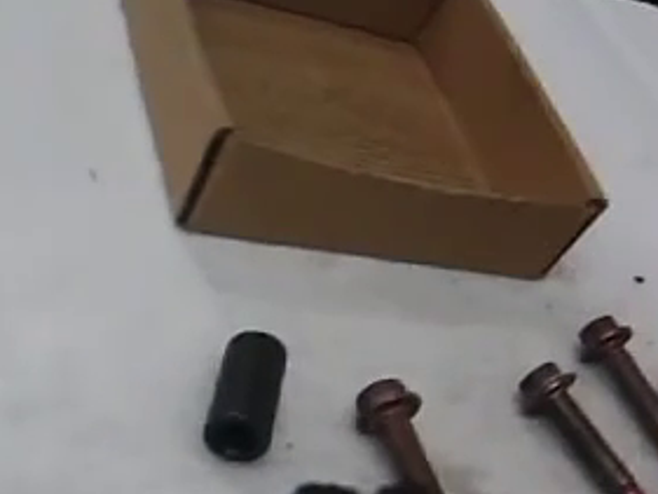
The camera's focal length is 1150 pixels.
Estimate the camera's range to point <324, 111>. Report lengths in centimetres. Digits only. 45.0
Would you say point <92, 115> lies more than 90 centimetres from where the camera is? no
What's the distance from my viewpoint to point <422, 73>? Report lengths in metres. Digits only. 0.511
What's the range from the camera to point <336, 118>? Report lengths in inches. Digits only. 17.7
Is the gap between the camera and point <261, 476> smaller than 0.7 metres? yes
